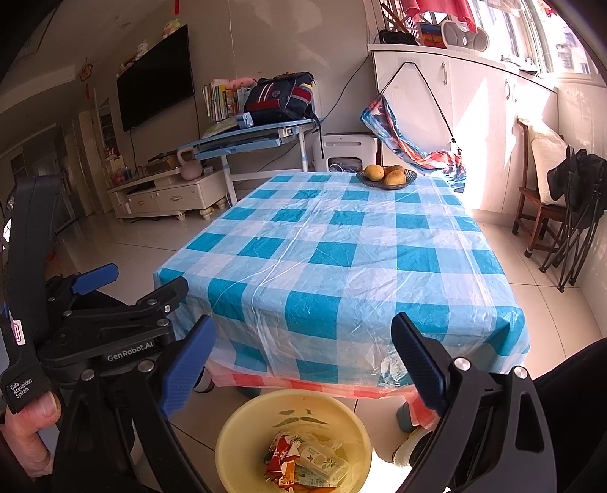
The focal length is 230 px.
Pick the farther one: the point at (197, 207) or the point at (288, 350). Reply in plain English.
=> Between the point at (197, 207) and the point at (288, 350), the greater distance from the camera belongs to the point at (197, 207).
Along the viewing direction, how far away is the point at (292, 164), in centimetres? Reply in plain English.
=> The point at (292, 164) lies at roughly 150.7 cm from the camera.
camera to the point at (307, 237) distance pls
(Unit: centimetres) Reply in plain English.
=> The distance between the lens and the point at (307, 237) is 35.0 cm.
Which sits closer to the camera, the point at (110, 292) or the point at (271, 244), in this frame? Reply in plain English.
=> Of the point at (110, 292) and the point at (271, 244), nearest the camera position is the point at (271, 244).
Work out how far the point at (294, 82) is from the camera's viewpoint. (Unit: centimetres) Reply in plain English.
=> The distance from the camera to the point at (294, 82) is 94.1 cm.
